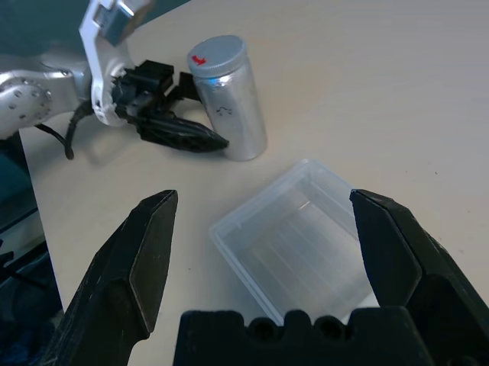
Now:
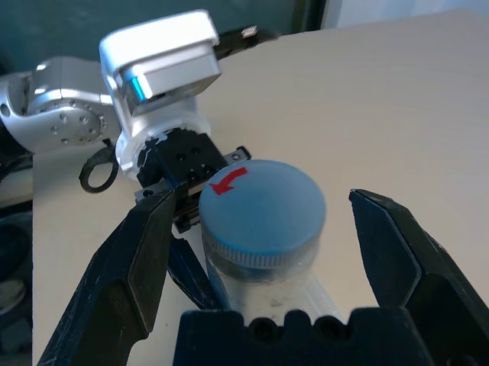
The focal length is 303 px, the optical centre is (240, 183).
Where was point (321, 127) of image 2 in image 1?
[303, 43]
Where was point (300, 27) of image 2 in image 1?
out of view
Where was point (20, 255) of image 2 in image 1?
hidden
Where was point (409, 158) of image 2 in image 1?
[408, 38]
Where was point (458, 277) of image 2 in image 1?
on the gripper
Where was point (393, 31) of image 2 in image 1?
out of view
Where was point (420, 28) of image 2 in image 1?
out of view
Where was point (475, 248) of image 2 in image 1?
out of view
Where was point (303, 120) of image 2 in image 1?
[283, 43]
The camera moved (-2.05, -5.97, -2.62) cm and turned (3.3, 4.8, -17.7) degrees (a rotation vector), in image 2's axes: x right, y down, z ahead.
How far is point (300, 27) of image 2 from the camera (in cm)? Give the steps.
Same point in image 1: out of view, so can't triangulate
Depth by eye ≈ 147.2 cm
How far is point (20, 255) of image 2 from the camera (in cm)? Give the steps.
Same point in image 1: hidden, so can't triangulate
Depth by eye ≈ 113.2 cm
